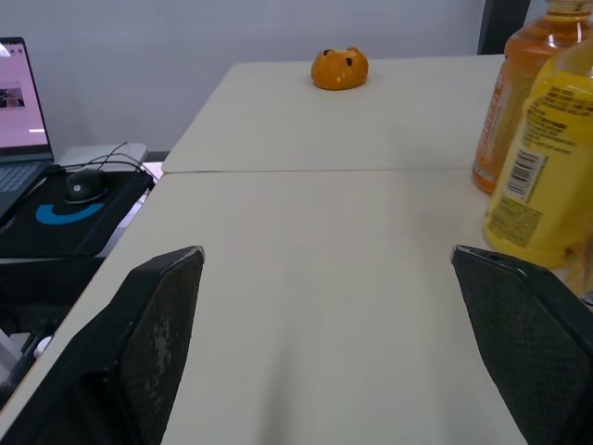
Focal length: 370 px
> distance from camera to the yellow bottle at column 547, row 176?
20.2 centimeters
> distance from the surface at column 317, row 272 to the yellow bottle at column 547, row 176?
14.5 centimeters
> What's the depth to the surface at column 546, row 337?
6.5 centimeters
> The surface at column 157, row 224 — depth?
29.9 centimeters
